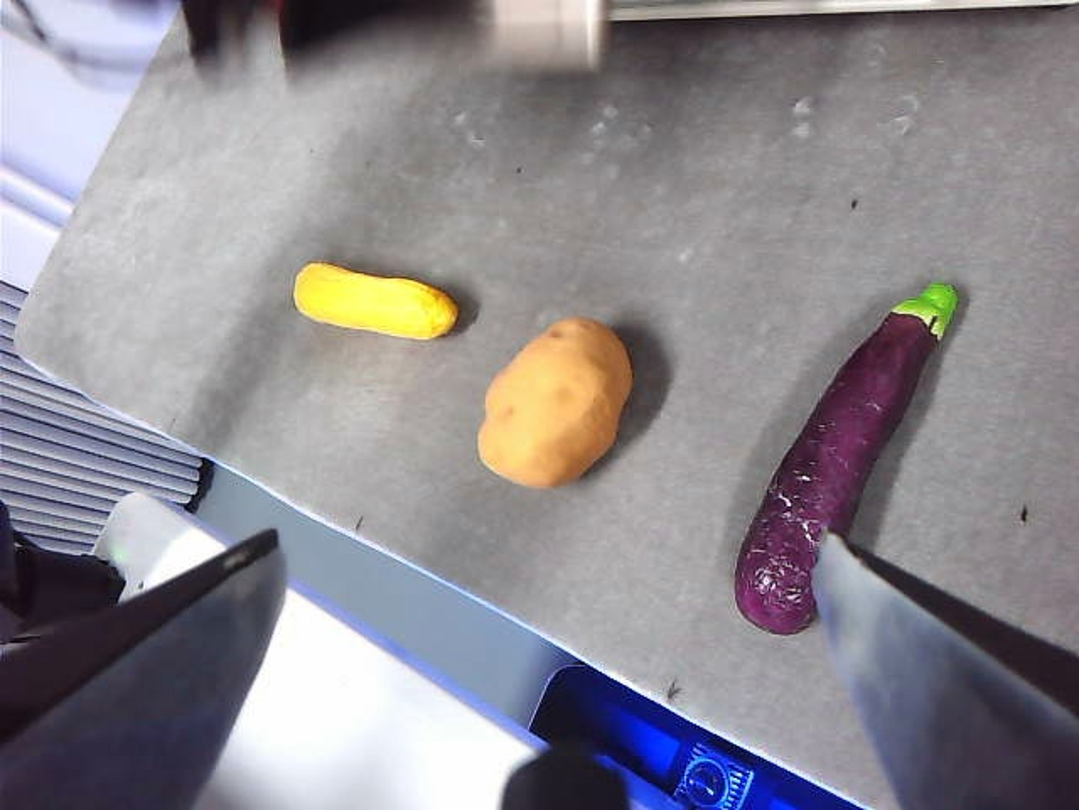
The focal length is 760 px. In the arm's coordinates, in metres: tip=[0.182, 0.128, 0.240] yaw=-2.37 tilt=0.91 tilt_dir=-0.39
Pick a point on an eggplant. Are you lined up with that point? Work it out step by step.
Eggplant: at (818, 481)
Going straight down, the gripper lands at: (796, 675)
Gap right in the picture: about 0.024 m
Gap up in the picture: about 0.070 m
Picture right, in the arm's axes = (cos(yaw), sin(yaw)) = (cos(-2.37), sin(-2.37)) = (-0.717, -0.697)
Picture up, in the arm's axes = (-sin(yaw), cos(yaw)) = (0.697, -0.717)
Move = gap right * picture right + gap up * picture up = 0.024 * (-0.717, -0.697) + 0.070 * (0.697, -0.717) = (0.032, -0.067) m
Target = tip + move = (0.182, 0.128) + (0.032, -0.067) = (0.214, 0.061) m
Length of the move = sqrt(0.032^2 + (-0.067)^2) = 0.074 m
Lined up (within 0.02 m)? 0.074 >= 0.02, so no
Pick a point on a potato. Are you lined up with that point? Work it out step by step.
Potato: at (557, 400)
Going straight down, the gripper lands at: (796, 675)
Gap right in the picture: about -0.085 m
Gap up in the picture: about 0.120 m
Picture right, in the arm's axes = (cos(yaw), sin(yaw)) = (cos(-2.37), sin(-2.37)) = (-0.717, -0.697)
Picture up, in the arm's axes = (-sin(yaw), cos(yaw)) = (0.697, -0.717)
Move = gap right * picture right + gap up * picture up = -0.085 * (-0.717, -0.697) + 0.120 * (0.697, -0.717) = (0.145, -0.027) m
Target = tip + move = (0.182, 0.128) + (0.145, -0.027) = (0.327, 0.101) m
Length of the move = sqrt(0.145^2 + (-0.027)^2) = 0.147 m
Lined up (within 0.02 m)? 0.147 >= 0.02, so no
